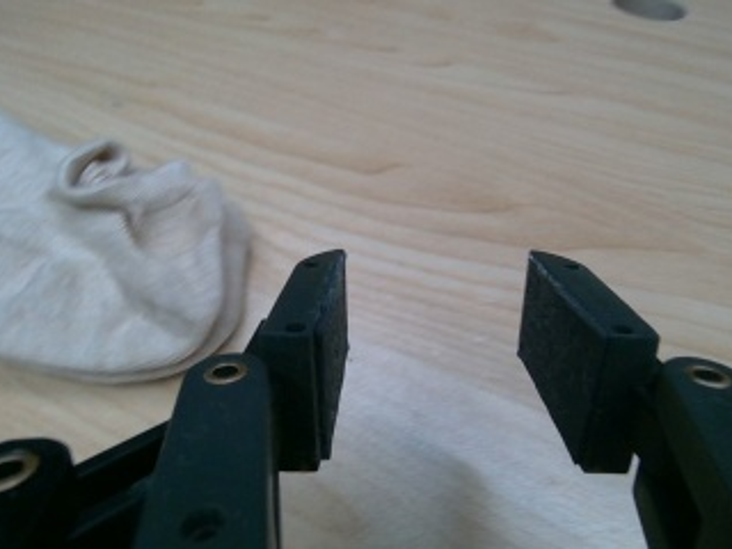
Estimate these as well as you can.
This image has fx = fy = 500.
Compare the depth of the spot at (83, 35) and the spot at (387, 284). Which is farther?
The spot at (83, 35).

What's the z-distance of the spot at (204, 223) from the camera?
17.3 cm.

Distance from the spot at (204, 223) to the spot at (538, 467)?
12.9 cm.

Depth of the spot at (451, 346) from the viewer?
14.7 cm.

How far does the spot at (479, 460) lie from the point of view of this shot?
12.4 cm.

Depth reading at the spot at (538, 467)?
12.3 cm.

